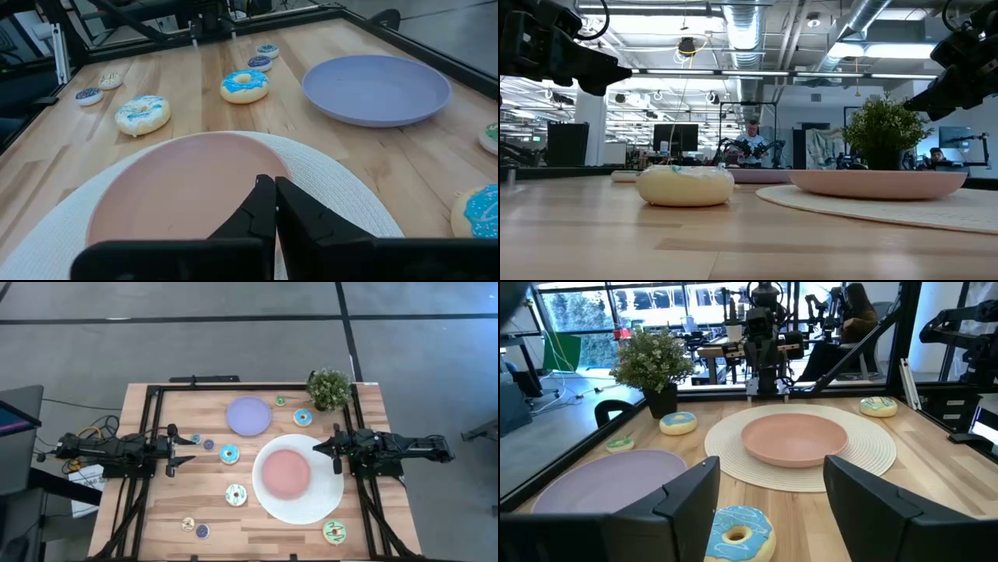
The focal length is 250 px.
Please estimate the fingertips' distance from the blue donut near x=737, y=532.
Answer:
0.182m.
